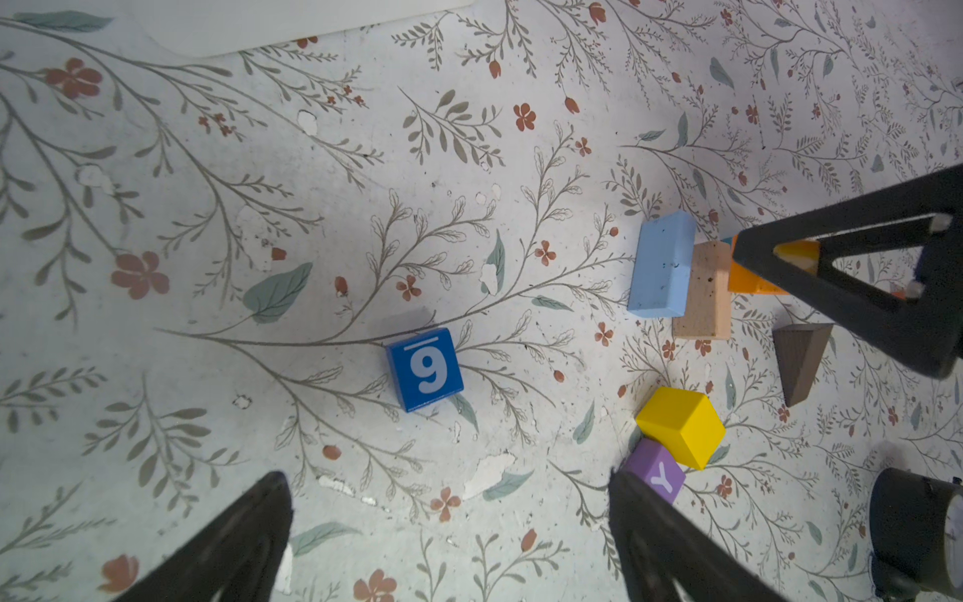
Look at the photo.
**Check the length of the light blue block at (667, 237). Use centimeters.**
6.3

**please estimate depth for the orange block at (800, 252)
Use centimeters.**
18.0

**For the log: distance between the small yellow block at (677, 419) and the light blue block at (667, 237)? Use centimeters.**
10.4

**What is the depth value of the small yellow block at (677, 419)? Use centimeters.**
19.8

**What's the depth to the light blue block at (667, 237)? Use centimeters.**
21.3

